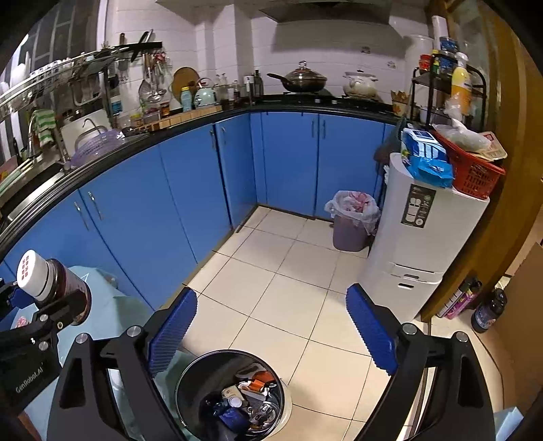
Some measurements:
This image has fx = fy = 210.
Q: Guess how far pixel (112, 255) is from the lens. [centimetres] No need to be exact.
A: 62 cm
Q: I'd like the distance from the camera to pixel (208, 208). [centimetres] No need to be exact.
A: 112 cm
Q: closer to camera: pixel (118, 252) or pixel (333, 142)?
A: Pixel (118, 252)
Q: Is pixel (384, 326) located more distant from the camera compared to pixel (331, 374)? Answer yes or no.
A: No
